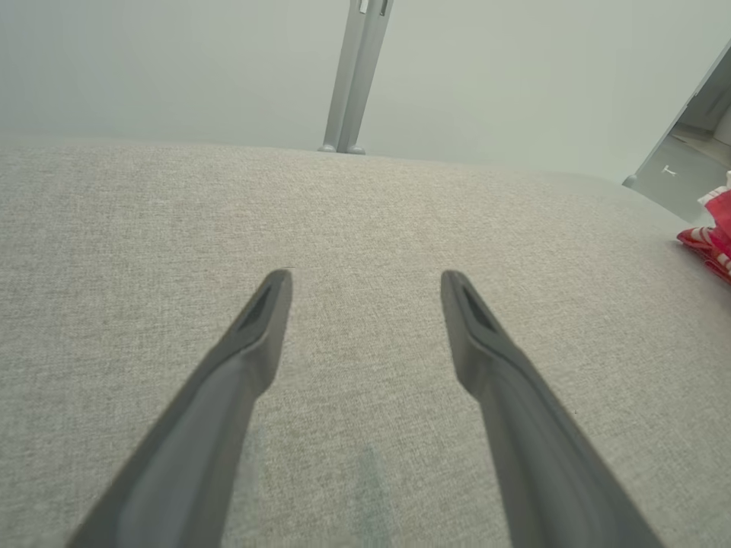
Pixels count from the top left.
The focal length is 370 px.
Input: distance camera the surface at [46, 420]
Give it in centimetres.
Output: That's 12.6 cm.
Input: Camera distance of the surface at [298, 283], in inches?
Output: The depth is 8.1 in.
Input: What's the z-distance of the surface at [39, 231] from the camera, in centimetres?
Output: That's 18.6 cm.
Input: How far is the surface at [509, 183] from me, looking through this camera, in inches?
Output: Roughly 16.9 in.
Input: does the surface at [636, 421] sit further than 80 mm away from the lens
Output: Yep
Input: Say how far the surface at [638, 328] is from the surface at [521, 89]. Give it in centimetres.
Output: Close to 68.8 cm.
